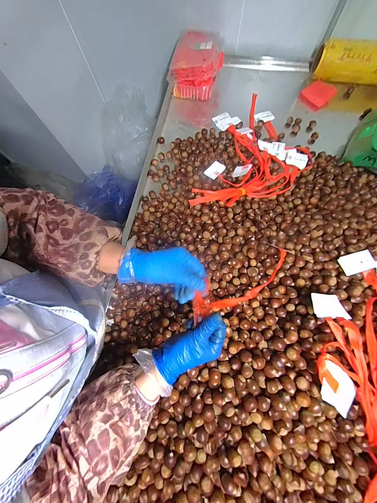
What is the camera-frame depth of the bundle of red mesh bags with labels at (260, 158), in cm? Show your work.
Opposite edges: (254, 112), (188, 201)
True size across the line of sight ~ 35.5 cm
Apparent size = sqrt((254 - 188)**2 + (201 - 112)**2) = 111 px
Focal length ~ 190 px
Depth = focal length * true size / apparent size = 190 * 35.5 / 111 = 60.8 cm
